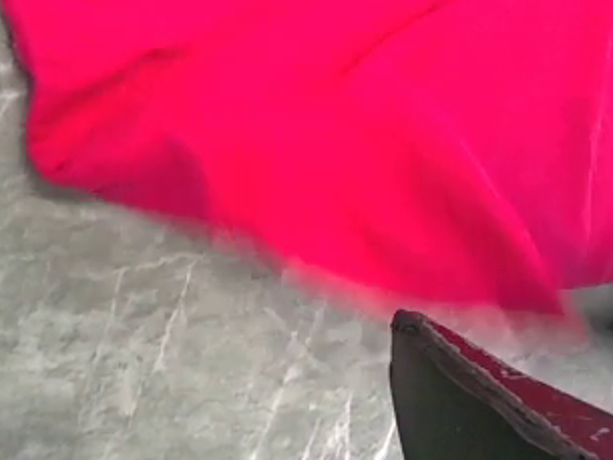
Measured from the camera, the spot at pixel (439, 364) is 12 centimeters away.
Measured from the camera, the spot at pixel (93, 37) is 28 centimeters away.
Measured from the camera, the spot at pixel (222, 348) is 34 centimeters away.
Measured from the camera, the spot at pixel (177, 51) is 31 centimeters away.
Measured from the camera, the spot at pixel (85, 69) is 28 centimeters away.
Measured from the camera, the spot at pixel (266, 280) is 36 centimeters away.
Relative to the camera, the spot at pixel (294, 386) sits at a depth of 37 centimeters.
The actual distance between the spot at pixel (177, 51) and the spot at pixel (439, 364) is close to 22 centimeters.
